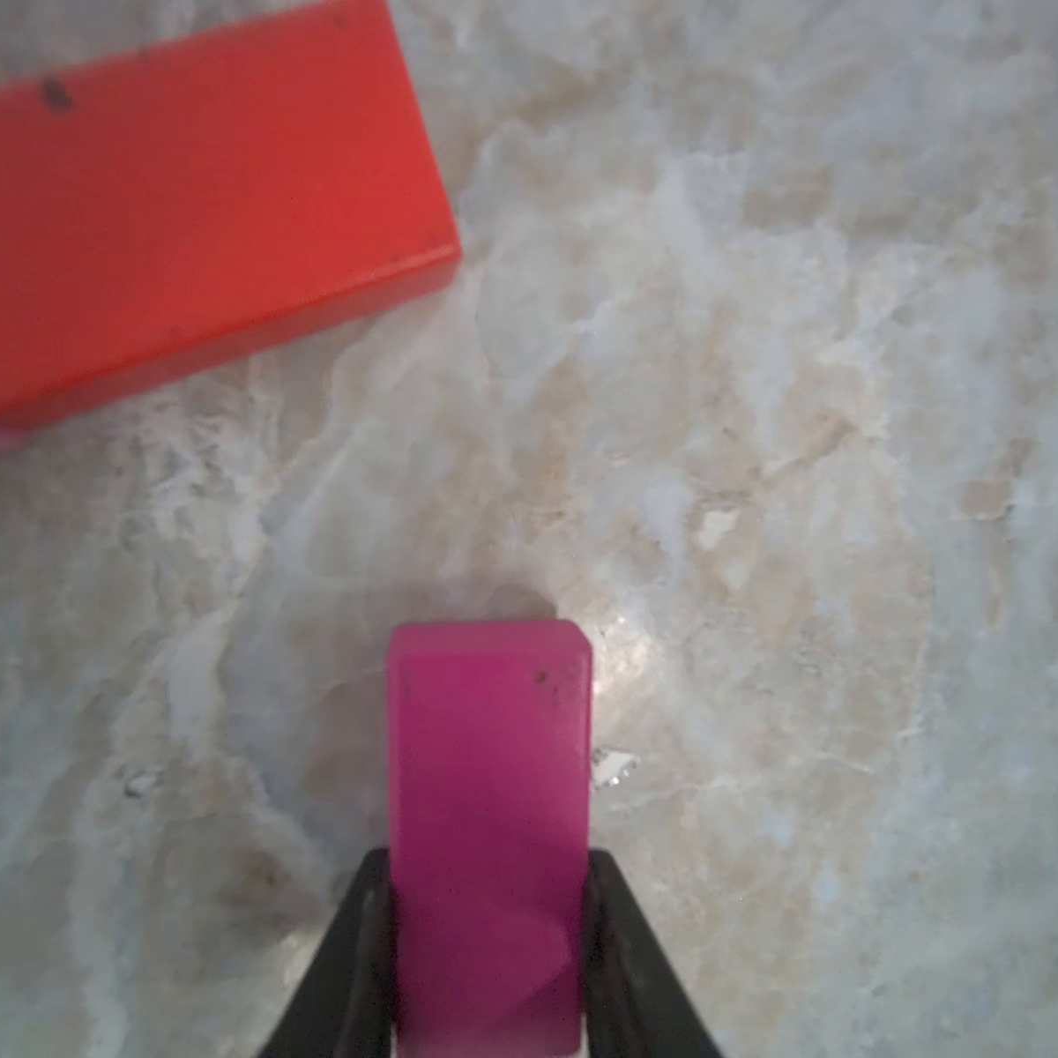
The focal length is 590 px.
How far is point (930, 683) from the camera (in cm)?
11.8
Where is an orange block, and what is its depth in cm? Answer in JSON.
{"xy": [129, 218], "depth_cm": 6.9}
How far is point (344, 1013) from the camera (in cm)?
6.3
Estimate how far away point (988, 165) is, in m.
0.11
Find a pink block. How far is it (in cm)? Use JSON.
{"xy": [488, 685], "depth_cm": 8.3}
